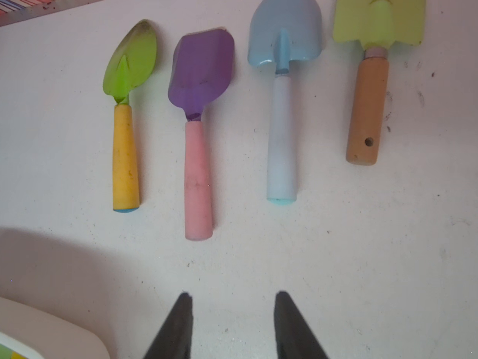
Q1. Would you need to slide right to line up with the yellow-green shovel seen at 129,70? (Y/N)
A1. N

Q2. Whether the purple shovel seen at 204,51 is to the gripper's right. (Y/N)
A2. N

Q3. remaining TCP advance to the yellow-green shovel seen at 129,70?
A3. 219 mm

Q4. how far ahead along the gripper direction is the purple shovel seen at 204,51
A4. 216 mm

